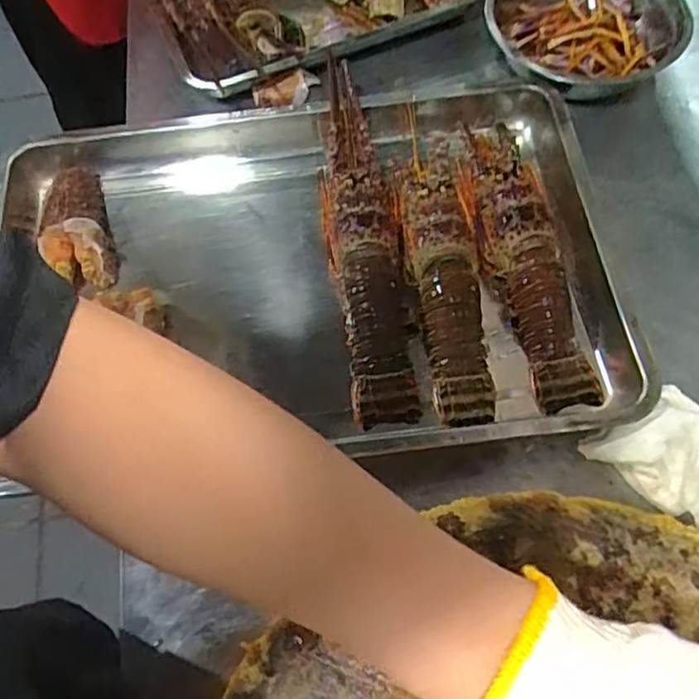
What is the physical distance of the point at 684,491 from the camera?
20.50 inches

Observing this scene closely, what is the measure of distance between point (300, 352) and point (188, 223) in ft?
0.60

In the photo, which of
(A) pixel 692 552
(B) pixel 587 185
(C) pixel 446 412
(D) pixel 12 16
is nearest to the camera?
(A) pixel 692 552

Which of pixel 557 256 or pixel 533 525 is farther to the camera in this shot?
pixel 557 256

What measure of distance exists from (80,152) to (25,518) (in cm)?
37.4

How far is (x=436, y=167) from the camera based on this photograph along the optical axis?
0.66 m

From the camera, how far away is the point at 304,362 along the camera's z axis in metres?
0.61

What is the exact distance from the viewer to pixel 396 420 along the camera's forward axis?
57.9cm

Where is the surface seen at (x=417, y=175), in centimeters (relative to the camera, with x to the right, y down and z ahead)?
(6.6, -16.8, 63.9)

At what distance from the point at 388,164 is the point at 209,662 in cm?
47.4

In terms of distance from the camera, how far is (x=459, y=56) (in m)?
0.74

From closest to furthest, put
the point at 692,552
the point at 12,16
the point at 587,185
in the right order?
the point at 692,552
the point at 587,185
the point at 12,16

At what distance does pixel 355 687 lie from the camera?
364 mm

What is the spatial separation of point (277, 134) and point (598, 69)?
35.9cm

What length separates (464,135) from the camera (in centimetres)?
66.0

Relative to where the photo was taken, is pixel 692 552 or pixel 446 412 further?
pixel 446 412

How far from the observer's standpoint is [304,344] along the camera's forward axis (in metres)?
0.62

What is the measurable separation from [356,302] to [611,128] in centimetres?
34.6

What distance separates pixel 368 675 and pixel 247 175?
51.8 cm

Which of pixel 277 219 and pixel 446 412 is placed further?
pixel 277 219

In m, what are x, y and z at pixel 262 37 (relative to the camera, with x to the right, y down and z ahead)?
(-0.098, -0.354, 0.747)

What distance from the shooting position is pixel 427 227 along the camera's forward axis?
601 mm

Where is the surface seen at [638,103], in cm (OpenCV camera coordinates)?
(31.0, -26.3, 70.6)
